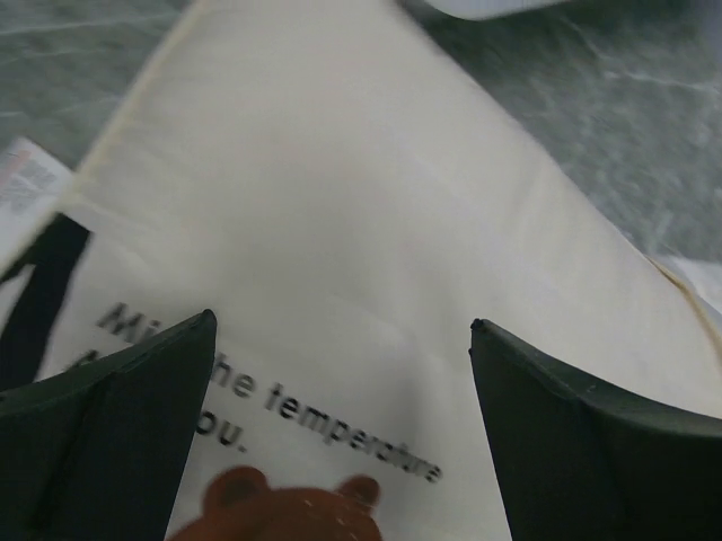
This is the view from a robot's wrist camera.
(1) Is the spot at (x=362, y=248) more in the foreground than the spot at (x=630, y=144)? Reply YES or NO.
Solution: YES
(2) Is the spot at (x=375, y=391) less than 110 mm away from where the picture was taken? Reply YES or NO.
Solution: NO
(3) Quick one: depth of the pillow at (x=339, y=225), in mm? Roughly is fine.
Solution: 169 mm
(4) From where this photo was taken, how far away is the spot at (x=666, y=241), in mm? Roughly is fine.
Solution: 405 mm
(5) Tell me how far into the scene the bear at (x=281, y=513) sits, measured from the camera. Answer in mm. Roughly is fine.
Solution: 157 mm
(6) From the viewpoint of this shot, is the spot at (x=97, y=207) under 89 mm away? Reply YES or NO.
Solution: NO
